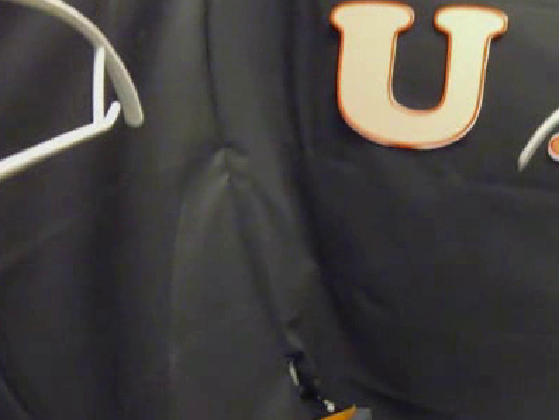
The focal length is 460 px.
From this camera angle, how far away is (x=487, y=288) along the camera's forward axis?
0.80m

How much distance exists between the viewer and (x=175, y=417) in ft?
2.50

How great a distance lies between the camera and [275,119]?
92.9 centimetres

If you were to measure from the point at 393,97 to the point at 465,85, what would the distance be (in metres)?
0.13

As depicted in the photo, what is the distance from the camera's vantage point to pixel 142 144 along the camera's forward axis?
777mm

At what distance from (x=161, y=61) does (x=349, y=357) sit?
2.633 ft

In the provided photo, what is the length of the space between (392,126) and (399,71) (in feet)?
0.38

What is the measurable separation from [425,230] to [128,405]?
669mm

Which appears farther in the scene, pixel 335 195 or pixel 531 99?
pixel 335 195

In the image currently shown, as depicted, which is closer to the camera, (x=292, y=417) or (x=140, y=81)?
(x=140, y=81)

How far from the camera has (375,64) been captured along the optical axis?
2.546 feet

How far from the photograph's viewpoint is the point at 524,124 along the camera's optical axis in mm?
694

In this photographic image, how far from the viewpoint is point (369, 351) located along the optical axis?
0.95m

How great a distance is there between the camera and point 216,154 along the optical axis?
92.9cm

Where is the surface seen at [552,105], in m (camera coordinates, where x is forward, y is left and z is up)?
(0.666, -0.466, 0.220)

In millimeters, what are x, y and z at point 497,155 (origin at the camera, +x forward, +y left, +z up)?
(727, -383, 113)

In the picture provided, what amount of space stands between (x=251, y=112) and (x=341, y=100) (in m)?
0.20

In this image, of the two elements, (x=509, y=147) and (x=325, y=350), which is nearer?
(x=509, y=147)

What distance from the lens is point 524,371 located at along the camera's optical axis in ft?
2.75

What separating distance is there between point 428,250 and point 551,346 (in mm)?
376

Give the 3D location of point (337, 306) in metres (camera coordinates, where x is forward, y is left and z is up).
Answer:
(0.963, -0.118, -0.237)
